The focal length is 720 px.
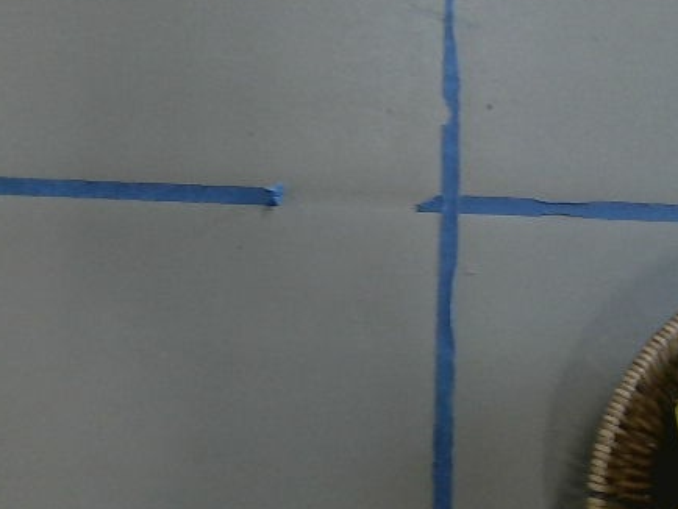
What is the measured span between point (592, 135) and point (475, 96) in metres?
0.067

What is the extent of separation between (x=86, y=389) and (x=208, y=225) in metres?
0.104

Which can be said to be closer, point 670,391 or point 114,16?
point 670,391

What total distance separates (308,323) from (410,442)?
0.256 ft

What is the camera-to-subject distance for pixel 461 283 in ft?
1.235

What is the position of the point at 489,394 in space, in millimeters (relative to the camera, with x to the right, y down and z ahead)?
(76, 70, 363)

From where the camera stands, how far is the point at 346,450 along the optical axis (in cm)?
35.7

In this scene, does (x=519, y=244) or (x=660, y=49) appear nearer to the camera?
(x=519, y=244)

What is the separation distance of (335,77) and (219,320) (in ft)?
0.490

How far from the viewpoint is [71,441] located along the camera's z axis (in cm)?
35.7

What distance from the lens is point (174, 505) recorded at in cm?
35.1

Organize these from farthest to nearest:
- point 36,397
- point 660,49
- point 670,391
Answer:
point 660,49 → point 36,397 → point 670,391

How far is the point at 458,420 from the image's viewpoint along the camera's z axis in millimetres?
360

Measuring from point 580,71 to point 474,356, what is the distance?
0.566ft

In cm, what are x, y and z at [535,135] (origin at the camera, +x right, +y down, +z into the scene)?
(10.7, -6.5, 39.6)

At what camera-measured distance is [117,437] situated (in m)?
0.358

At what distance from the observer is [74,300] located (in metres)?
0.374

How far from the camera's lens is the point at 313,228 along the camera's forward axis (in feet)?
1.257

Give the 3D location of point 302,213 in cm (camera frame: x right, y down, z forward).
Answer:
(-2.0, -2.2, 38.5)

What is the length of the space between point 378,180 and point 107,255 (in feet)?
0.490

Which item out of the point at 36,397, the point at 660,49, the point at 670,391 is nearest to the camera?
the point at 670,391

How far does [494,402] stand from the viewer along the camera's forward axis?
14.25 inches

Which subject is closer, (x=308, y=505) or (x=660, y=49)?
(x=308, y=505)
